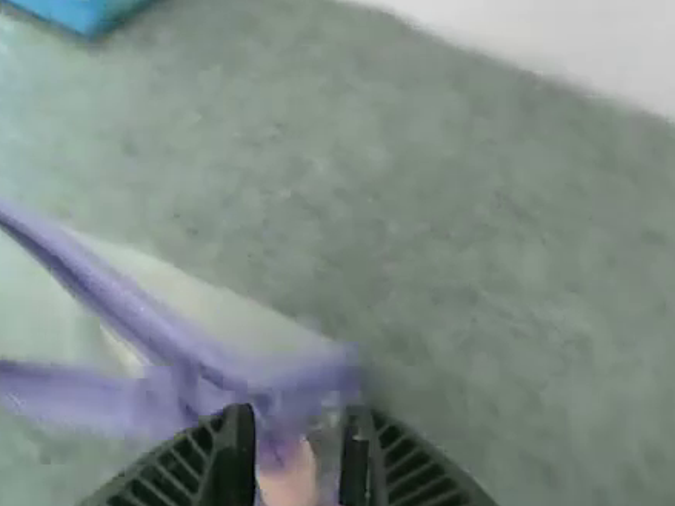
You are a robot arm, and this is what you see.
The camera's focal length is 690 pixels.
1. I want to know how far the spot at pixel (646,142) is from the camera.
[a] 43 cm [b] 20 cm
a
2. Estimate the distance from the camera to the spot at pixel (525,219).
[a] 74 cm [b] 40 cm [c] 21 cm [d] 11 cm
b
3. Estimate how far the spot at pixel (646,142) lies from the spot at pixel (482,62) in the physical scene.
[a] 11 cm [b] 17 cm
a
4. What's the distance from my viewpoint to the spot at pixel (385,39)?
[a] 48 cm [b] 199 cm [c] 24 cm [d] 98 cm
a
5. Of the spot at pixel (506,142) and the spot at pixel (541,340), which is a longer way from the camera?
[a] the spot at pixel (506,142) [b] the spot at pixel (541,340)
a
